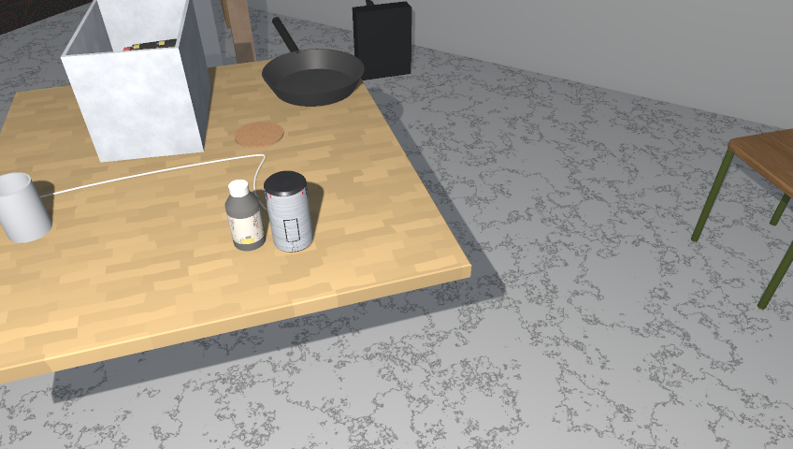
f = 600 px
Work out how far the pan at <311, 74> is from the camera's viewpoint.

1.48 meters

Depth reading at the mug at <21, 209>?

0.97 meters

Estimate depth: the bottle at <244, 217>.

0.94 meters

How far is the bottle at <244, 217> to the mug at <21, 209>?

0.37 meters

quick q: the spot at <189, 378> farther from cam than the spot at <412, 132>? Write 1 for yes and 0 for no.

0

the depth at the spot at <213, 399>?

1.85 meters

What distance is the spot at <533, 118> from the camera at?

3.19 meters

How far would I have to move to get from the pan at <311, 74> to the spot at <189, 378> in a straight line?

1.07 meters

